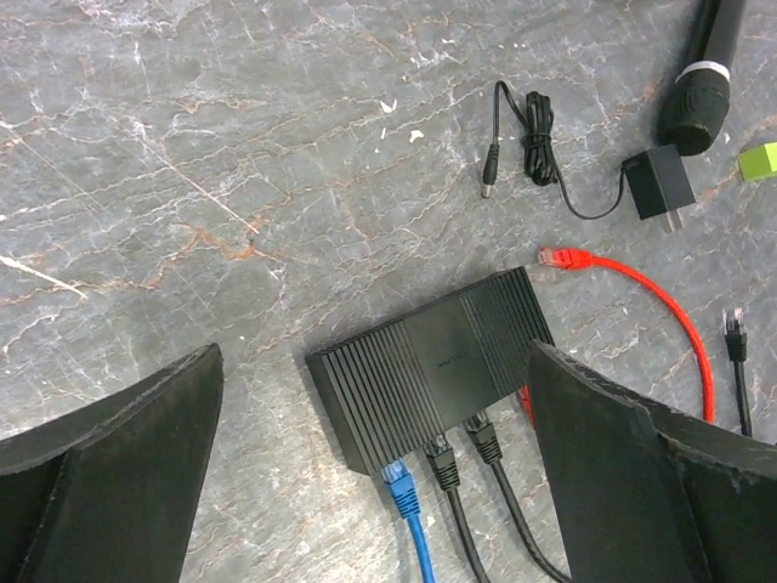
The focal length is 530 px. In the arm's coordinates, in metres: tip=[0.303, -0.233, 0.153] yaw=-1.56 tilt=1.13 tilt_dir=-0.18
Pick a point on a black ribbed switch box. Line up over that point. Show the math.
Black ribbed switch box: at (429, 367)
Spot straight below the gripper: (275, 381)
Error right in the picture ≈ 0.078 m
Error up in the picture ≈ 0.007 m
Picture right, in the arm's axes = (cos(yaw), sin(yaw)) = (cos(-1.56), sin(-1.56)) = (0.011, -1.000)
Picture up, in the arm's axes = (-sin(yaw), cos(yaw)) = (1.000, 0.011)
Move = error right × picture right + error up × picture up = 0.078 × (0.011, -1.000) + 0.007 × (1.000, 0.011) = (0.008, -0.078) m
New position = tip + move = (0.303, -0.233) + (0.008, -0.078) = (0.311, -0.311) m
Distance to move = √(0.008² + (-0.078)²) = 0.078 m
Lined up before moving (within 0.02 m)? 0.078 ≥ 0.02, so no
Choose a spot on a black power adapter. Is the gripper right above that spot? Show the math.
Black power adapter: at (654, 169)
Spot straight below the gripper: (275, 381)
Error right in the picture ≈ 0.265 m
Error up in the picture ≈ 0.155 m
Picture right, in the arm's axes = (cos(yaw), sin(yaw)) = (cos(-1.56), sin(-1.56)) = (0.011, -1.000)
Picture up, in the arm's axes = (-sin(yaw), cos(yaw)) = (1.000, 0.011)
Move = error right × picture right + error up × picture up = 0.265 × (0.011, -1.000) + 0.155 × (1.000, 0.011) = (0.158, -0.263) m
New position = tip + move = (0.303, -0.233) + (0.158, -0.263) = (0.461, -0.496) m
Distance to move = √(0.158² + (-0.263)²) = 0.307 m
Lined up (within 0.02 m)? 0.307 ≥ 0.02, so no
